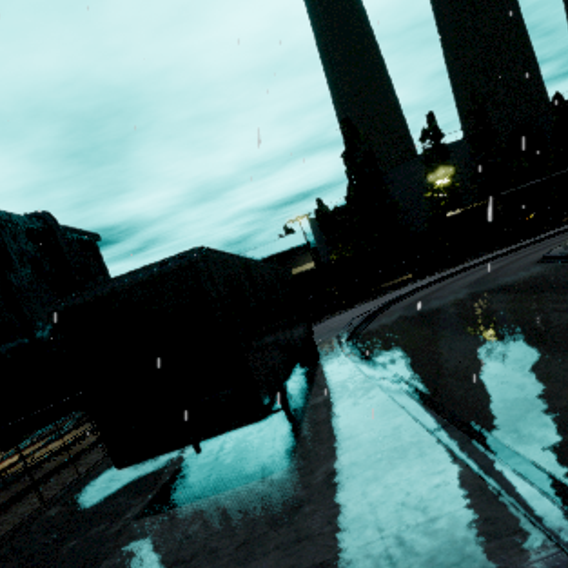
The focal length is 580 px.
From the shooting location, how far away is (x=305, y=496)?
7.46 m

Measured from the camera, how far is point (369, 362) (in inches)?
718

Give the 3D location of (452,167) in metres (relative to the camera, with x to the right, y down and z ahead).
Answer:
(19.40, -12.64, 67.75)

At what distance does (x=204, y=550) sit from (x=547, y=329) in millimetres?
10323

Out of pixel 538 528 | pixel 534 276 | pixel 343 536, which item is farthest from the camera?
pixel 534 276

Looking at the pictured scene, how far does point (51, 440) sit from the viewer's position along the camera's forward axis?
26.6 m

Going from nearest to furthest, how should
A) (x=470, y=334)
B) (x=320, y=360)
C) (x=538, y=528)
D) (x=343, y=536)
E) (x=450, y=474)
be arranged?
(x=538, y=528) → (x=343, y=536) → (x=450, y=474) → (x=470, y=334) → (x=320, y=360)

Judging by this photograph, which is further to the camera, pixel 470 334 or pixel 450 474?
pixel 470 334

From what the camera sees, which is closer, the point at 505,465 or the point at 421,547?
the point at 421,547

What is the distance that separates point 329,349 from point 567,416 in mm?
16845

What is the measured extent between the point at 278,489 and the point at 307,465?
0.80 m

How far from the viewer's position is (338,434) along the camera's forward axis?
10.0 meters

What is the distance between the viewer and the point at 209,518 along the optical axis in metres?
8.04

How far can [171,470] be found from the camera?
12.1m

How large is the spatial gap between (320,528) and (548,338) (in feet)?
28.4

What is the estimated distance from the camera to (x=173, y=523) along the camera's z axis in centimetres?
842

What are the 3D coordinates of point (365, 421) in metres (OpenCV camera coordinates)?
(1.50, 2.53, 10.20)

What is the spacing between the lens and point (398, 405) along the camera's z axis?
10506 mm

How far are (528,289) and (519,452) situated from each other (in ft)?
54.9

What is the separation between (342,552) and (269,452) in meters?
5.21

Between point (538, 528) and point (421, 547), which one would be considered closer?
point (538, 528)

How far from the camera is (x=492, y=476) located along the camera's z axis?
583 centimetres

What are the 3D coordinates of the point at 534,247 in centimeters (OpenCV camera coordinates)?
(1993, -267, 4556)
